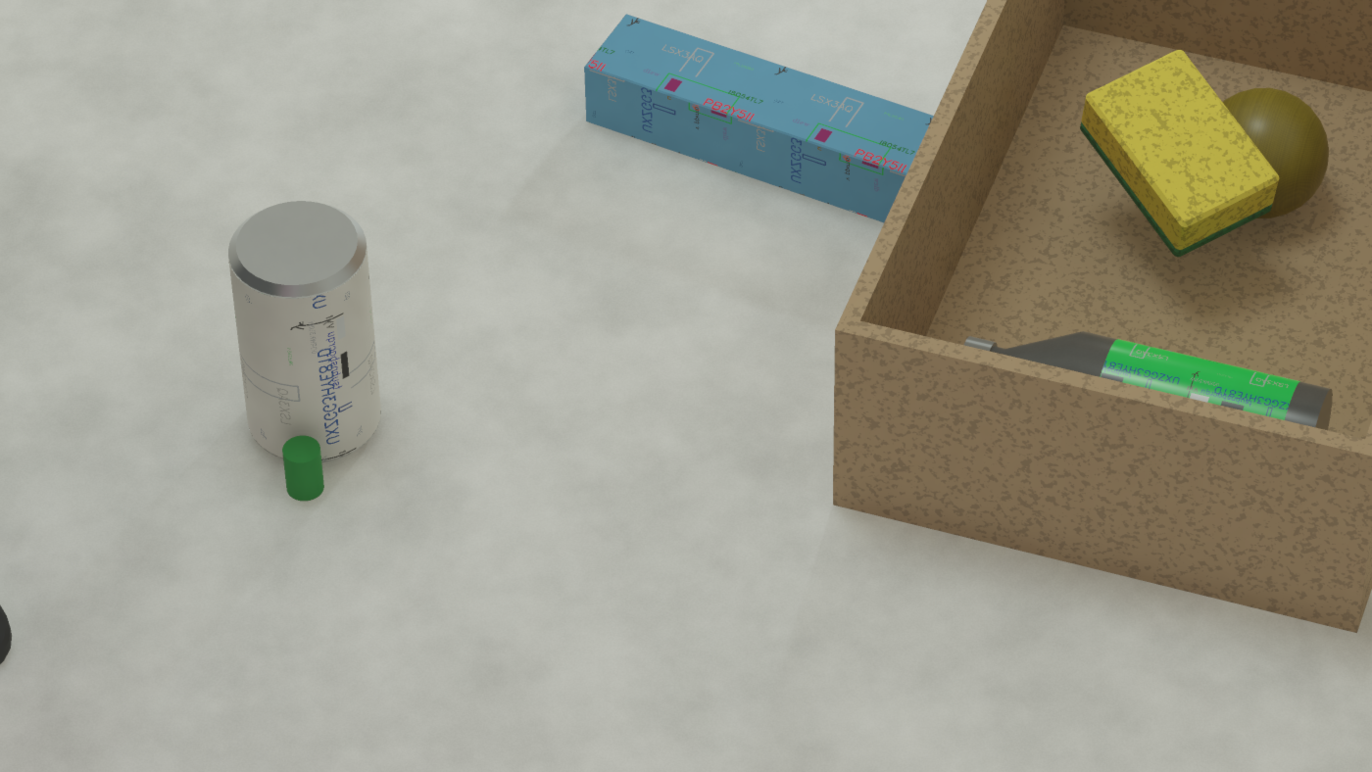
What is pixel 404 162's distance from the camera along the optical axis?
2446mm

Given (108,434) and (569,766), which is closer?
(569,766)

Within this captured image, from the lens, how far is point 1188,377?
2240 mm

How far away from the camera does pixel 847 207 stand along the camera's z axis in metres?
2.413

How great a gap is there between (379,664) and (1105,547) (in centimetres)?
34.9

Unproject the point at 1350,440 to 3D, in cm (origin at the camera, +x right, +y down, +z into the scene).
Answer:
(30.3, 2.5, 213.1)

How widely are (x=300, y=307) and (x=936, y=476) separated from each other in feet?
1.026

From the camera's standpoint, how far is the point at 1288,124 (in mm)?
2359

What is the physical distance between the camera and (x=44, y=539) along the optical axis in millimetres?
2262

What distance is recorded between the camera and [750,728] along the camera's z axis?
217.3cm

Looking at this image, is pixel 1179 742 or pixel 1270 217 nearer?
pixel 1179 742

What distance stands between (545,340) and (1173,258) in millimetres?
323

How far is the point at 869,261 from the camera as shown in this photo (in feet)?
7.274

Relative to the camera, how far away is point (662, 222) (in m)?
2.411

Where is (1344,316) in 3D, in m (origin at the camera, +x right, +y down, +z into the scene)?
(0.331, -0.035, 2.352)

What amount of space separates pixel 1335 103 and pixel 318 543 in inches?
23.69

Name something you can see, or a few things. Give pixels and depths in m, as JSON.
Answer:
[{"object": "cap", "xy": [303, 468], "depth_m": 2.261}, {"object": "box", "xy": [753, 117], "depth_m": 2.407}]
